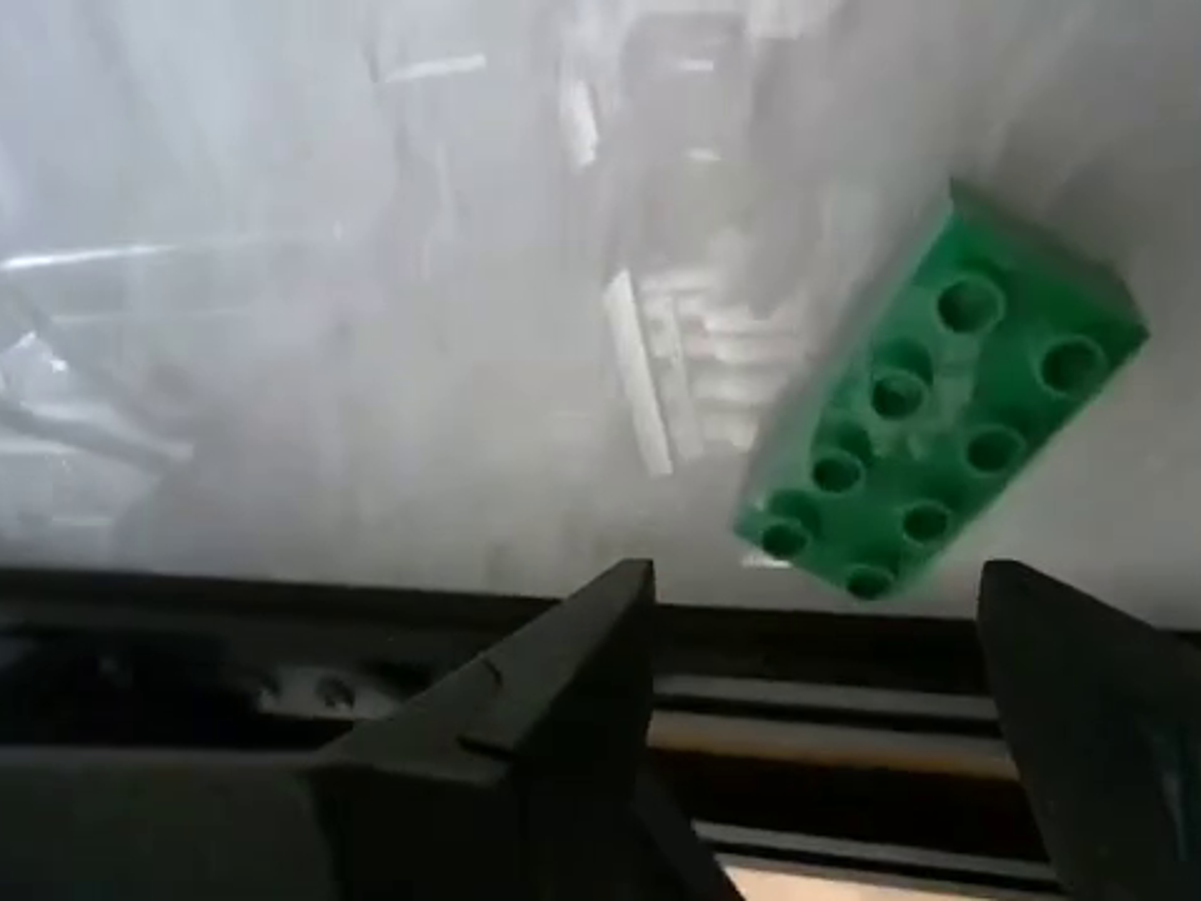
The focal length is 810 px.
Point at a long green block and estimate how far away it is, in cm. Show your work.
Pixel: (939, 429)
Endpoints: (848, 346), (1019, 473)
Apparent span = √((1019 - 848)² + (473 - 346)²) = 213 px
True span ≈ 3.4 cm
Depth = focal length · true span / apparent span = 810 · 3.4 / 213 = 12.9 cm
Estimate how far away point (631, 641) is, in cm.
8.9
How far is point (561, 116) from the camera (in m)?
0.129
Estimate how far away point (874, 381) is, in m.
0.121
